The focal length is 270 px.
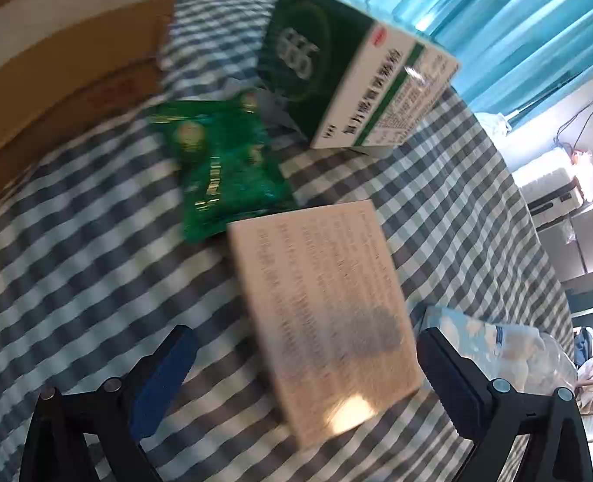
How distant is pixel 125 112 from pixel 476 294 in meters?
0.274

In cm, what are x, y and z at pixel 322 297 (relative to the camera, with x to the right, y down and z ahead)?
(1.1, 2.3, 10.9)

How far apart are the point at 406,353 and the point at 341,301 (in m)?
0.042

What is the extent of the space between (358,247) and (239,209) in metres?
0.059

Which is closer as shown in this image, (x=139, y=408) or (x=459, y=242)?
(x=139, y=408)

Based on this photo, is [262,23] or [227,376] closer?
[227,376]

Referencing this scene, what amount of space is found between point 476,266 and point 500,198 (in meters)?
0.095

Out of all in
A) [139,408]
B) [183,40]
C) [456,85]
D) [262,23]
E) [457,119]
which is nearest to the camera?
[139,408]

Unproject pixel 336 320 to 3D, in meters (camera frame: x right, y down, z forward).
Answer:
(0.017, 0.033, 0.108)

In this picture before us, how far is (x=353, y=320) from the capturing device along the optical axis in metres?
0.109

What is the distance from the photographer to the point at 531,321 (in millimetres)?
193

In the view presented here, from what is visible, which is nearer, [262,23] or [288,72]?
[288,72]

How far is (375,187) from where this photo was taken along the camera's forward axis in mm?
167

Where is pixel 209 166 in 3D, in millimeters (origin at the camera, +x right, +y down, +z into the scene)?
(-44, -38, 127)

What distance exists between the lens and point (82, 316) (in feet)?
0.302

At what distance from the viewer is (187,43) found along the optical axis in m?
0.154

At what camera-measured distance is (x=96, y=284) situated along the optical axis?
0.324 feet

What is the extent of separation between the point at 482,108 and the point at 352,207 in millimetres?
1899

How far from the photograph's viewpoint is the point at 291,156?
15.6cm

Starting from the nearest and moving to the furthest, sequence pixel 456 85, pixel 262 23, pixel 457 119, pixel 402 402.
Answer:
pixel 402 402
pixel 262 23
pixel 457 119
pixel 456 85

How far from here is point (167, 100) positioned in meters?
0.138

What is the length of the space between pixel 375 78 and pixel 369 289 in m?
0.099

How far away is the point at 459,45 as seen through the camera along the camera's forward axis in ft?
3.785
